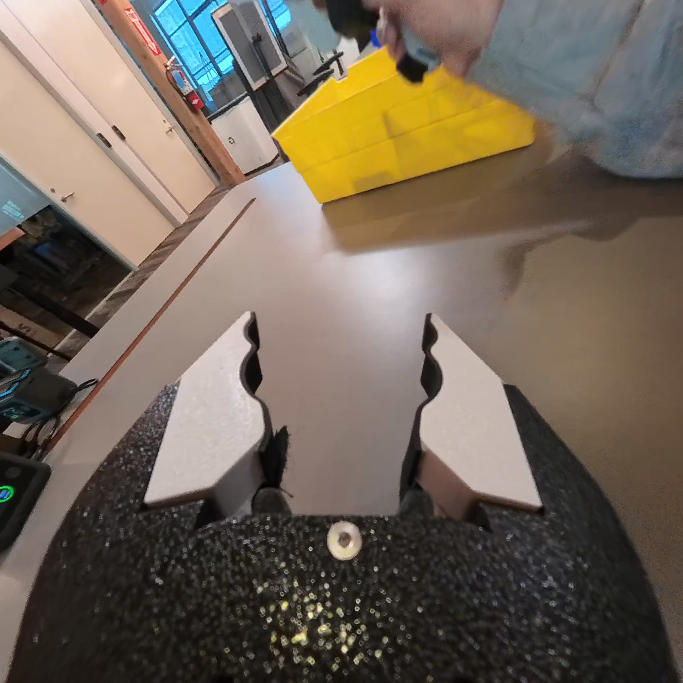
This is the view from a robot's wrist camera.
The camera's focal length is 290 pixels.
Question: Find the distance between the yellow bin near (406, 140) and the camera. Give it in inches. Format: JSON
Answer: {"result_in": 12.4}

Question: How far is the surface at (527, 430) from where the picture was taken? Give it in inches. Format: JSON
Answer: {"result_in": 2.9}

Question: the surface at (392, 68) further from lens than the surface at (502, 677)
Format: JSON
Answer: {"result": true}

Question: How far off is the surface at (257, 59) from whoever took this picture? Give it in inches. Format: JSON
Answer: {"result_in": 58.8}

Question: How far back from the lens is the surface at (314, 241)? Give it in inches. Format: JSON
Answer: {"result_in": 14.2}

